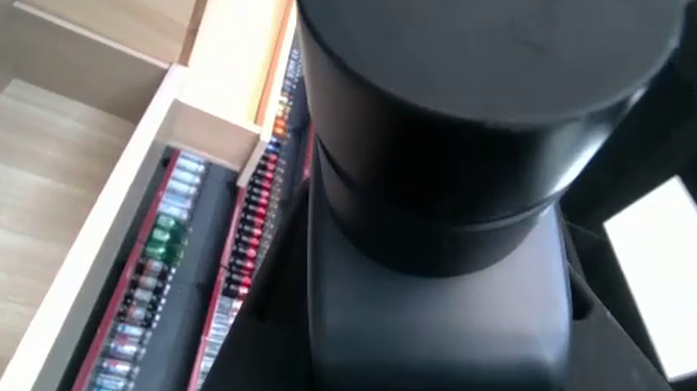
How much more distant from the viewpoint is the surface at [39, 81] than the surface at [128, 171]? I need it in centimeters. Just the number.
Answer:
18.4
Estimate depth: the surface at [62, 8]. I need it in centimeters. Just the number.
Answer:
72.2
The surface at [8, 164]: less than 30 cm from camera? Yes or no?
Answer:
no
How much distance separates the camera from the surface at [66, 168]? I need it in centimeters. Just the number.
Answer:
74.2
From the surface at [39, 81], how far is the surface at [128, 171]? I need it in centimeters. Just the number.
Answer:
34.4
